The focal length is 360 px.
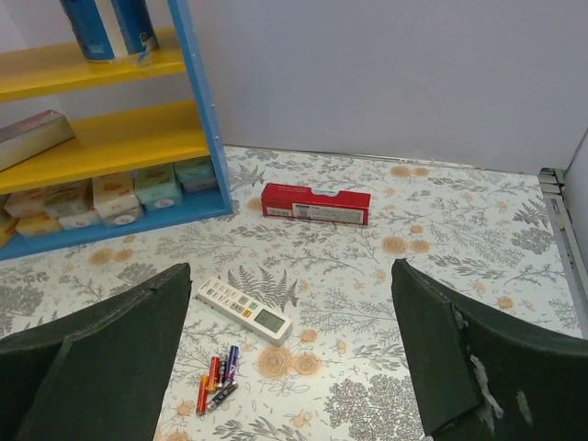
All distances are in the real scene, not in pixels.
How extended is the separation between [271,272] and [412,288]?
0.451 metres

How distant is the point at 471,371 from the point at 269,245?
0.530 meters

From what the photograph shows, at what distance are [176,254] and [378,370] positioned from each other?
367 millimetres

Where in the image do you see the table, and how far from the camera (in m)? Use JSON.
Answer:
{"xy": [314, 262], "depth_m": 0.572}

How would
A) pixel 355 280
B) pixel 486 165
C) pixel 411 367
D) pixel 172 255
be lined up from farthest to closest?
pixel 486 165 → pixel 172 255 → pixel 355 280 → pixel 411 367

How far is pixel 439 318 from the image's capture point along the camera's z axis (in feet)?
0.329

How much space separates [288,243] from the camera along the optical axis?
1.988ft

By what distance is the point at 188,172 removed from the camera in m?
0.671

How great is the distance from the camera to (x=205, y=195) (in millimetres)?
696

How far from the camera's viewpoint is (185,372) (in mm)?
458

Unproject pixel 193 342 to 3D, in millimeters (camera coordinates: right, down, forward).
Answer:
(-137, 160, 488)

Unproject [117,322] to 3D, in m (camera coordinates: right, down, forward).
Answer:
(-0.043, 0.024, 0.087)

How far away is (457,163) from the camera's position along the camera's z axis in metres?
0.735

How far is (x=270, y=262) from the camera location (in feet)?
1.899

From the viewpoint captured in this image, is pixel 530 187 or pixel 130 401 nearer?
pixel 130 401

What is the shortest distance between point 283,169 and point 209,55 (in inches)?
10.58

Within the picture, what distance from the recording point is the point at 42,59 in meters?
0.538

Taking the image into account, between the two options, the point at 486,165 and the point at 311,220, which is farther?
the point at 486,165
